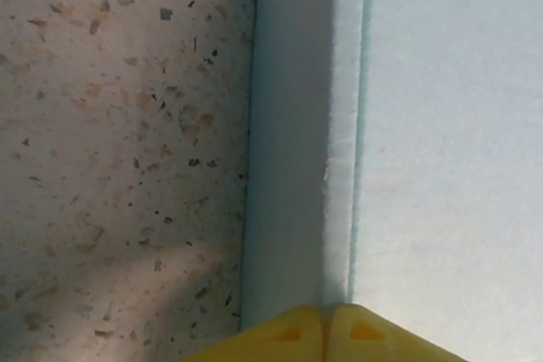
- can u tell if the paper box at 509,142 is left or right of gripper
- Right
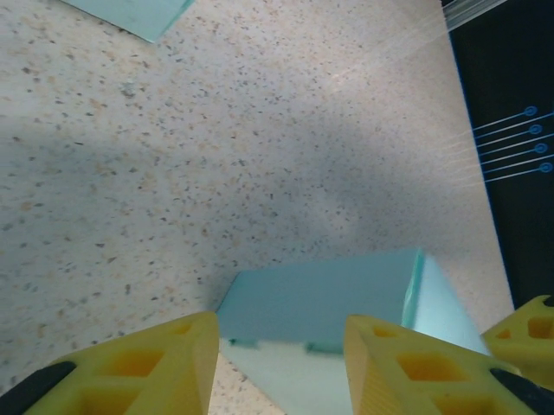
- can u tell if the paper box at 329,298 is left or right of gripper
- Right
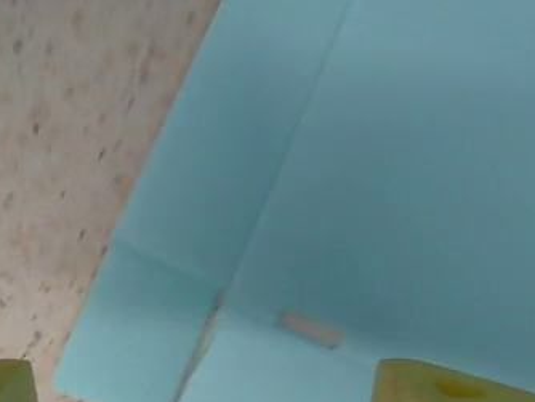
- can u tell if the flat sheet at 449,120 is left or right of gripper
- Right
